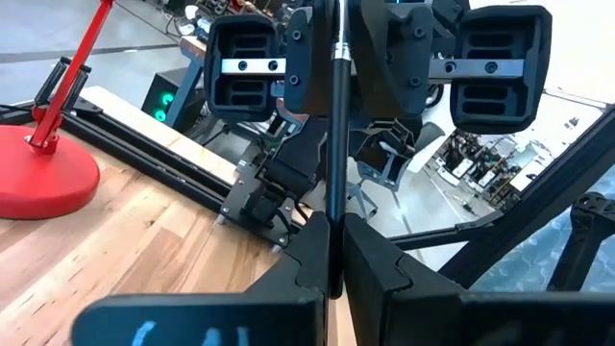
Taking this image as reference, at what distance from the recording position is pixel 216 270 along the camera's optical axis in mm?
429

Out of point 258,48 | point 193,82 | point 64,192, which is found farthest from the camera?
point 193,82

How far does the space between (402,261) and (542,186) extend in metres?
0.539

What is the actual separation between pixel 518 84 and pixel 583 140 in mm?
412

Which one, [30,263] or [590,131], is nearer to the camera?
[30,263]

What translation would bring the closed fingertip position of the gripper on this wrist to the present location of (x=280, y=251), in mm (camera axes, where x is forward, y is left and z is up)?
(428, 61, -111)

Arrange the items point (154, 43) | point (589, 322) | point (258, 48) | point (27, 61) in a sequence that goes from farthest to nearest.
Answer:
1. point (154, 43)
2. point (27, 61)
3. point (258, 48)
4. point (589, 322)

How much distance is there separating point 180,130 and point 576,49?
15.524 ft

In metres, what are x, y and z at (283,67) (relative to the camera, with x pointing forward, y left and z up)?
(0.186, 0.015, 0.065)

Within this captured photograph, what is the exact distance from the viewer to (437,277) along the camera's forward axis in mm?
64

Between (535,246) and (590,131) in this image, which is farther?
(535,246)

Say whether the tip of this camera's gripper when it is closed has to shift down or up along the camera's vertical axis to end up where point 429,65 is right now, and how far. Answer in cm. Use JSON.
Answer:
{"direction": "up", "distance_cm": 7.5}

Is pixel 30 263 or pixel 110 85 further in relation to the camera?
pixel 110 85

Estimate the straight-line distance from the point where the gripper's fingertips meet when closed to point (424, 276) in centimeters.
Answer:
4.8

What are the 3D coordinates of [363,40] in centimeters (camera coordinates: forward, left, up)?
(11.5, -2.0, 5.0)

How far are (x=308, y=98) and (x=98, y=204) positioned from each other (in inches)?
14.95

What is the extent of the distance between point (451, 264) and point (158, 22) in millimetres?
4697

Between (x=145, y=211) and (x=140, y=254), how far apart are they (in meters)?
0.077

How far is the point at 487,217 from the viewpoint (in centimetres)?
52.9

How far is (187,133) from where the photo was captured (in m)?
1.945

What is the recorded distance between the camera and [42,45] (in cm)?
215.0

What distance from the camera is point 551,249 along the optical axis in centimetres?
197.2

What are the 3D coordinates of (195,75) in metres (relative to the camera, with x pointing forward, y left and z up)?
(1.469, 0.541, 0.476)

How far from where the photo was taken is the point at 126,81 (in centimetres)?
244.2

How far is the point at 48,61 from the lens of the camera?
6.727ft

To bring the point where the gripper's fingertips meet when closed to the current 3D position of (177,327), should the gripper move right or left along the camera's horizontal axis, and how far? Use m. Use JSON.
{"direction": "left", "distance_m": 0.025}

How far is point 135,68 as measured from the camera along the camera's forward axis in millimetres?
2697
